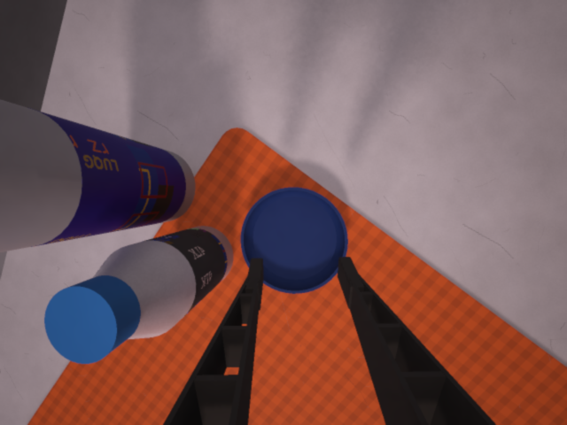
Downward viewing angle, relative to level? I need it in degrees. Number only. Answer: 82
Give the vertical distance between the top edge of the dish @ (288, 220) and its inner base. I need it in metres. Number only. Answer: 0.01
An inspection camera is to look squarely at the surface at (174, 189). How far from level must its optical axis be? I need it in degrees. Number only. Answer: 0
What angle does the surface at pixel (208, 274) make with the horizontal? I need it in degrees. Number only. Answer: 90
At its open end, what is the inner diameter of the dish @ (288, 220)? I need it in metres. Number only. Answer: 0.07
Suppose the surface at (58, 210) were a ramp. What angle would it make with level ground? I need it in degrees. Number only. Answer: 90
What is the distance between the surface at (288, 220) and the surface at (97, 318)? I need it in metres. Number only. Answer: 0.12
